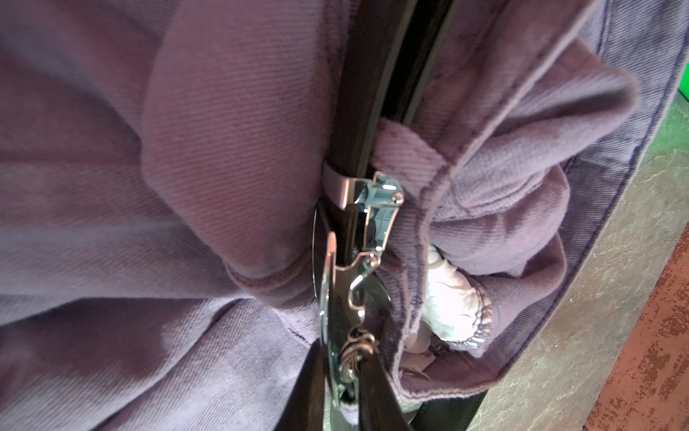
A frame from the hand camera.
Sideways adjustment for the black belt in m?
0.002 meters right, approximately.

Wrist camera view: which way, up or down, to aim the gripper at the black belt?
The answer is up.

